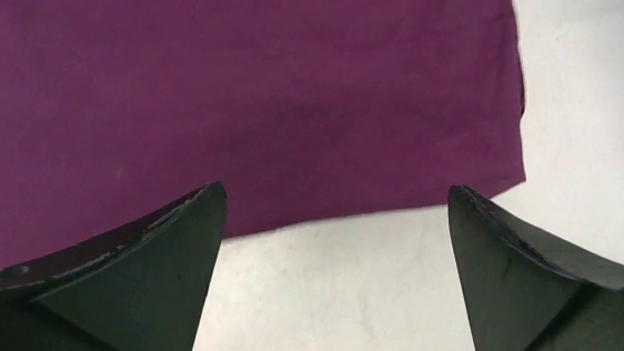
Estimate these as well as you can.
Compute the lateral displacement of the purple cloth @ (x=294, y=38) from the center of the fingertips.
Options: 1.6 inches right | 1.6 inches left
1.6 inches left
In the approach direction, what's the distance between the fingertips and the purple cloth @ (x=294, y=38)?
Options: 4.1 inches | 7.4 inches | 2.3 inches
7.4 inches
